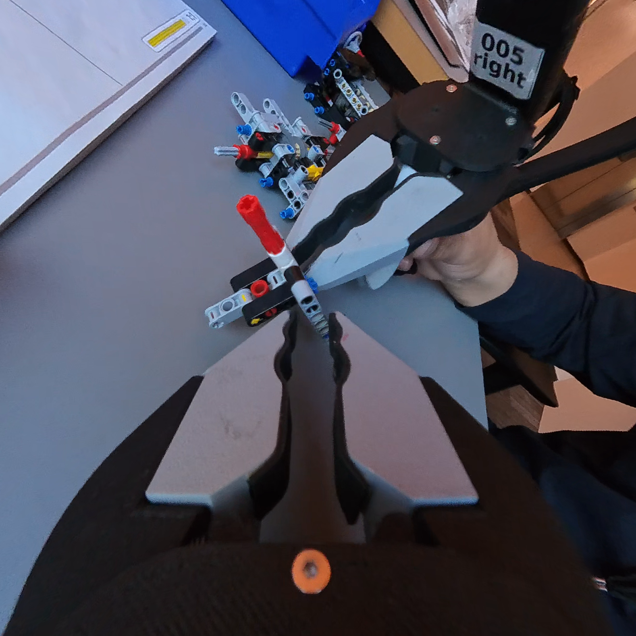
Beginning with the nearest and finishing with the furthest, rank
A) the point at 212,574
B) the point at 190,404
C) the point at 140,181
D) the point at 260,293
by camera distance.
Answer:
the point at 212,574
the point at 190,404
the point at 260,293
the point at 140,181

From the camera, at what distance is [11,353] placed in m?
0.11

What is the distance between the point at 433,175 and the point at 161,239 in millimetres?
143

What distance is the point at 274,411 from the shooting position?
81 millimetres

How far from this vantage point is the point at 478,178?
0.18 m

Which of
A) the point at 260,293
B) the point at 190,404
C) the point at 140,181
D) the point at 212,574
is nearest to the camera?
the point at 212,574

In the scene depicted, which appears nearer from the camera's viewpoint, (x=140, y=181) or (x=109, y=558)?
(x=109, y=558)

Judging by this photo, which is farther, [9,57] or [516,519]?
[9,57]

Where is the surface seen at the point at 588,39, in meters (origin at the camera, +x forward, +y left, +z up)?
(4.538, -3.446, 3.506)

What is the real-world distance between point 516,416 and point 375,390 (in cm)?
221.5

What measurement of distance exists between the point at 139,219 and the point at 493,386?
563 mm

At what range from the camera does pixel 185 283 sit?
16.0 cm

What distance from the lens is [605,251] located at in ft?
15.38

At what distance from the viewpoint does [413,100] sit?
19.9 cm

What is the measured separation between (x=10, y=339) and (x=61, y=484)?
5.2 centimetres

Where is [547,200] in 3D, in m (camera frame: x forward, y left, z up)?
(5.165, -3.488, 1.728)

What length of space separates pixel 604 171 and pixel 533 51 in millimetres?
6473

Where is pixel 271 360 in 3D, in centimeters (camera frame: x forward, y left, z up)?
(10.0, 1.5, -1.4)

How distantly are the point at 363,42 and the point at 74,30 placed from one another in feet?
1.45

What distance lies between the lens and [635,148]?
812 millimetres

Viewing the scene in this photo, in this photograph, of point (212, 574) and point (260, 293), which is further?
point (260, 293)

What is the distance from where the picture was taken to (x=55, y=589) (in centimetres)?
4.7

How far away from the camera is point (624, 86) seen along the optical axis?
4.25 m
